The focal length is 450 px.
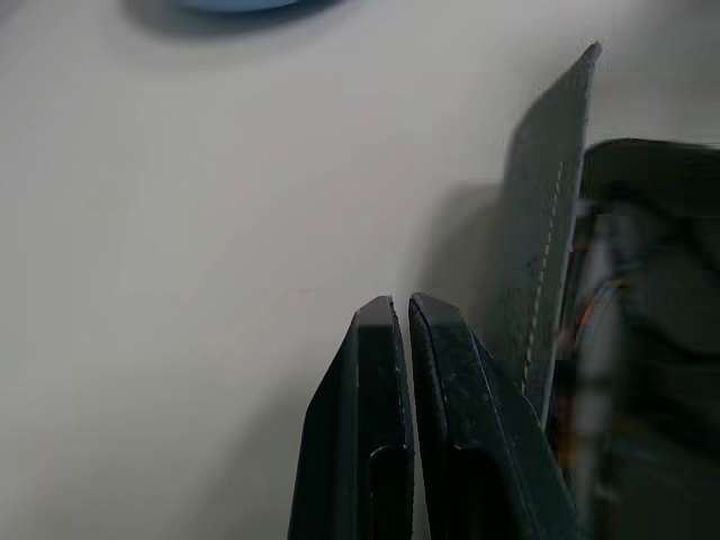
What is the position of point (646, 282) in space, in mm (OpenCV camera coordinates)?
(89, 4, 137)

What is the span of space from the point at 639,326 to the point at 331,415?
125mm

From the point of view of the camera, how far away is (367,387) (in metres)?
0.066

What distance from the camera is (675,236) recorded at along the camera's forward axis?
0.143m

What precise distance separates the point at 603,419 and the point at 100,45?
0.335 meters

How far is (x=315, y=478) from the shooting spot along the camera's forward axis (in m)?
0.057

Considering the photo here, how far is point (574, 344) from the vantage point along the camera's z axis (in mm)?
142

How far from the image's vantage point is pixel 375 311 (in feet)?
0.276

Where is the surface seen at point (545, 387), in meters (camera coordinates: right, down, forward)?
(0.033, 0.021, 0.080)

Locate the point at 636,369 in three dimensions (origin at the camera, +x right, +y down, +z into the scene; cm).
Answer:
(8.7, 3.1, 13.8)

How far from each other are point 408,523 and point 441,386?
0.064 feet

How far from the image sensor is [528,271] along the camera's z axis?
10.2 cm

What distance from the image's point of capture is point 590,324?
5.73 inches

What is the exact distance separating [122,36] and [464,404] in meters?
0.318

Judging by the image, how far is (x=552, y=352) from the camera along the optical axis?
0.082 metres

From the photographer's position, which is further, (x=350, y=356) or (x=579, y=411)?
(x=579, y=411)

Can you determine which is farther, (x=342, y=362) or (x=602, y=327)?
(x=602, y=327)

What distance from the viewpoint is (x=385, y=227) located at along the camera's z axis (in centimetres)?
17.1

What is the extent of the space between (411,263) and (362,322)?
8.4 centimetres

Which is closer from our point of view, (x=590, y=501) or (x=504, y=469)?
(x=504, y=469)

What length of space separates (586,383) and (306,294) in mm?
97
